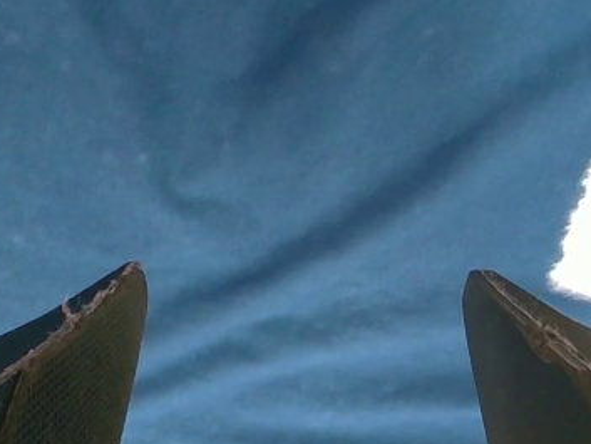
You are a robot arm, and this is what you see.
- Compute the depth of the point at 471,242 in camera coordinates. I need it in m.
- 0.224 meters
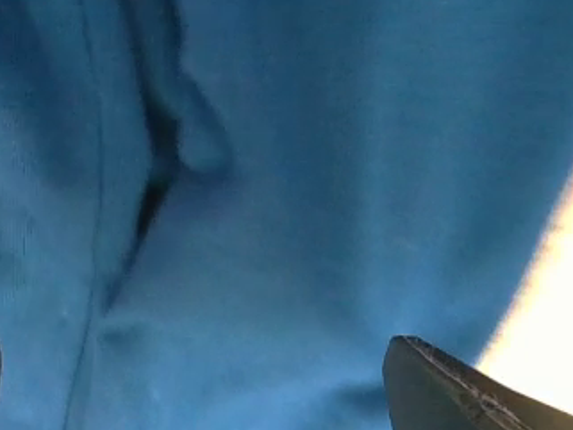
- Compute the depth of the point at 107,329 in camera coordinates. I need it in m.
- 0.170 meters
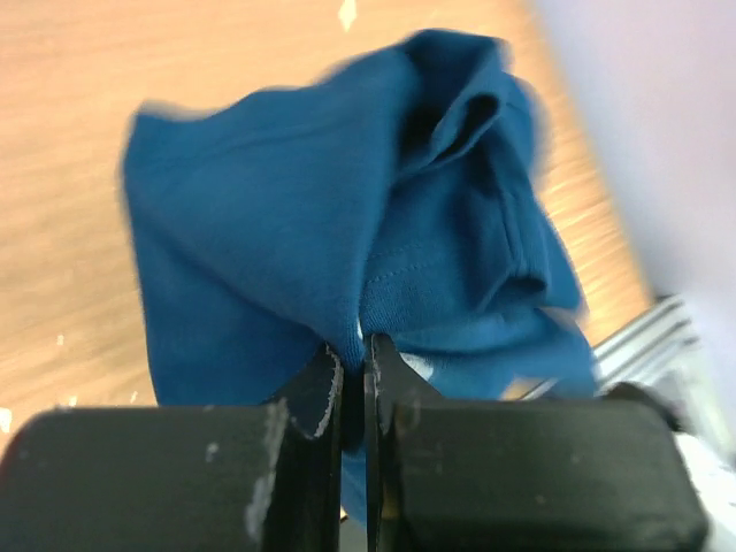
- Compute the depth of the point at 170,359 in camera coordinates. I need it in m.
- 0.172 meters
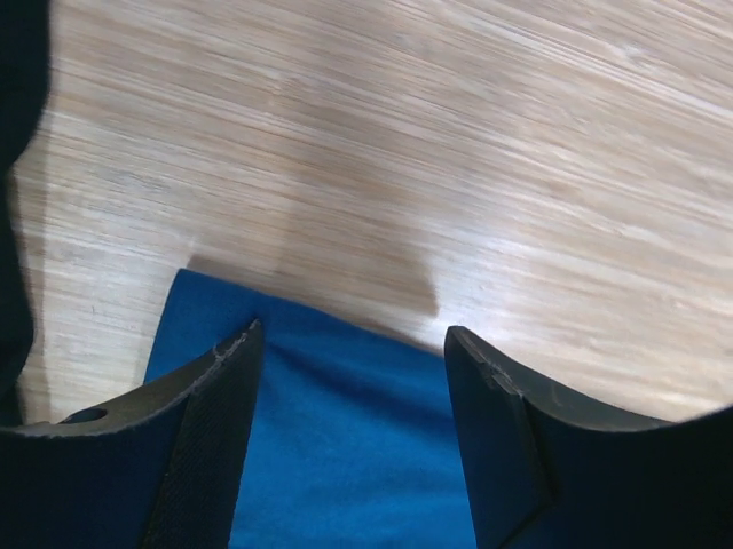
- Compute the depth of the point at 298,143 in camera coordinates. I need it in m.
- 0.138 meters
